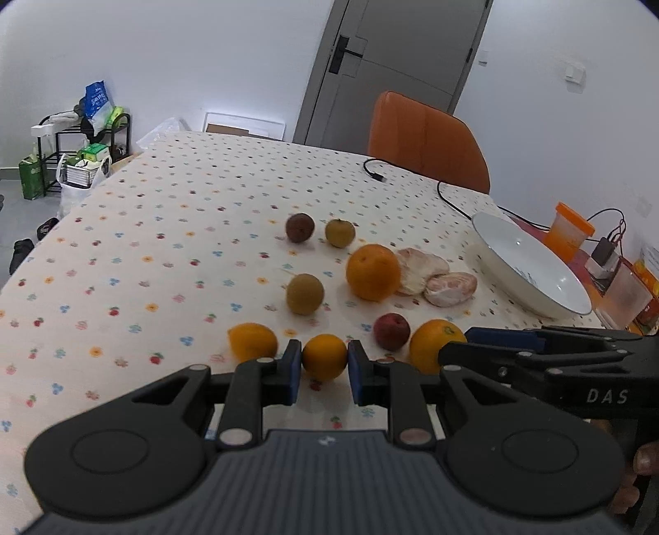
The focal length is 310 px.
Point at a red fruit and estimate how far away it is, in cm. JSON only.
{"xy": [392, 331], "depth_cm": 19.2}
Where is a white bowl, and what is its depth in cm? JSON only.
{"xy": [564, 296], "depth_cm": 33.5}
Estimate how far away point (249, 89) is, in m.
1.426
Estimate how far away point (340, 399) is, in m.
0.160
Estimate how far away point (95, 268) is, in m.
0.175
